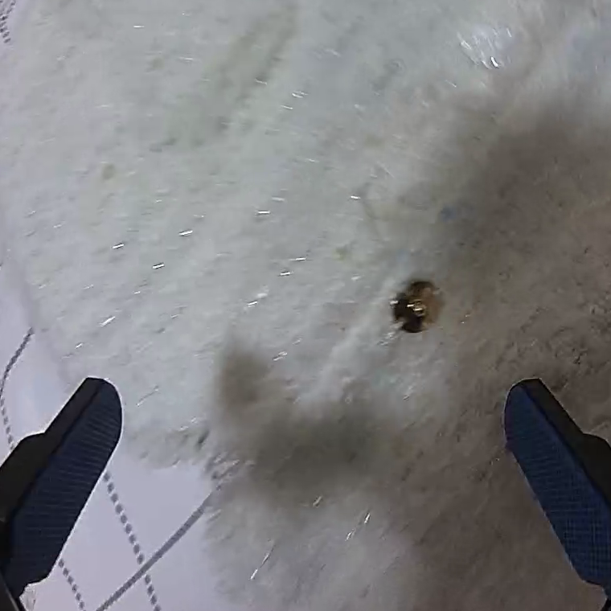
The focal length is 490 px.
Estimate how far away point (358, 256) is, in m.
0.12
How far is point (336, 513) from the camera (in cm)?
11.2
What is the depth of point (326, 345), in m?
0.12
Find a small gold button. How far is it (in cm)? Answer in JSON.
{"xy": [417, 304], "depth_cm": 11.3}
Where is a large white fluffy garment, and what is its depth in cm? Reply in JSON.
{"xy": [306, 58], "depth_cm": 13.1}
